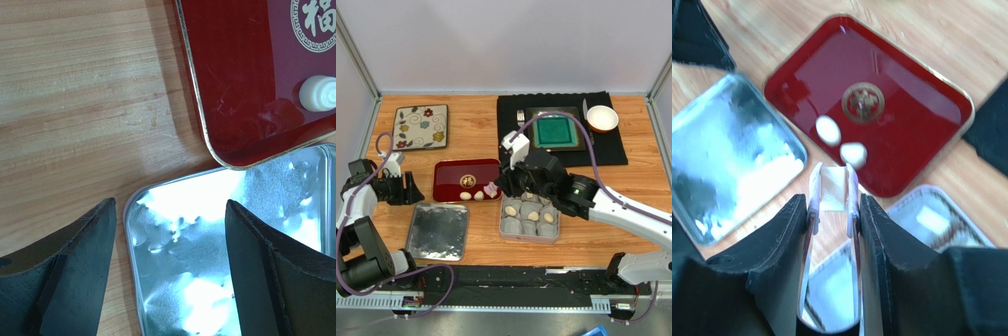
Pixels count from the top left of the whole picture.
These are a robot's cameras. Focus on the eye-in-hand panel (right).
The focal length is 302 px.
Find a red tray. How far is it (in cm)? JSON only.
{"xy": [914, 133], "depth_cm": 37.1}
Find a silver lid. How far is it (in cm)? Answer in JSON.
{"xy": [718, 154], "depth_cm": 41.4}
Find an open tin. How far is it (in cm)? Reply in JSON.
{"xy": [936, 217], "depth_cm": 32.5}
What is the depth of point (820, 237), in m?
0.36
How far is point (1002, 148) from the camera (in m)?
0.34
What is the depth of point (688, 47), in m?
0.33
